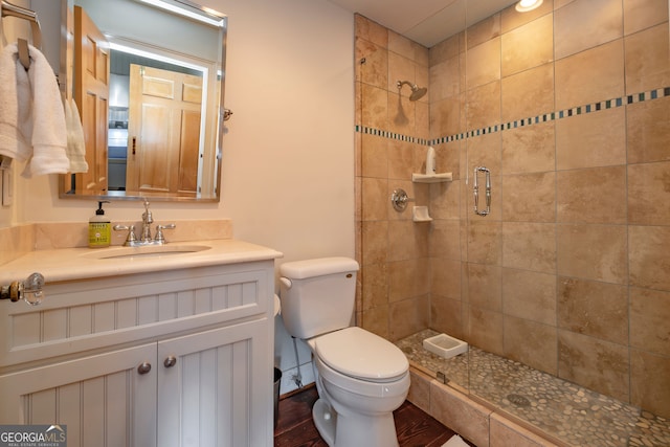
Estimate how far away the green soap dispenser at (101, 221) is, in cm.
113.8
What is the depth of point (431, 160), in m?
2.174
